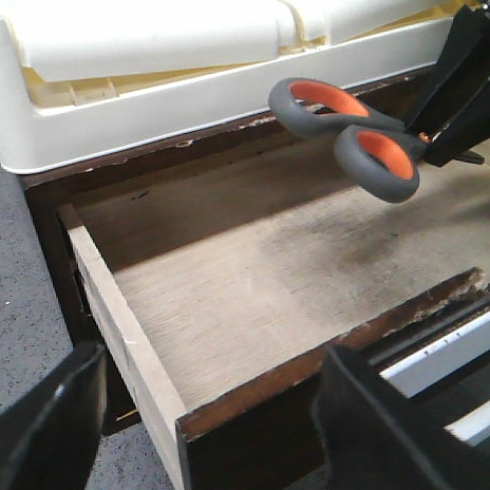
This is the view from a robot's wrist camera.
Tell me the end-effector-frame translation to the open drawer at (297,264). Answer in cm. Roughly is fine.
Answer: Right: 6cm / down: 6cm / forward: 21cm
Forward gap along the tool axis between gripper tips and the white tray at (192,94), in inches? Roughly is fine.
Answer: Approximately 7in
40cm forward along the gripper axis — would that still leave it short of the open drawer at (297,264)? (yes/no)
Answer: No
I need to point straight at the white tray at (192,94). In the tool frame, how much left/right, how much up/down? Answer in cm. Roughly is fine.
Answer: Left: 1cm / up: 4cm
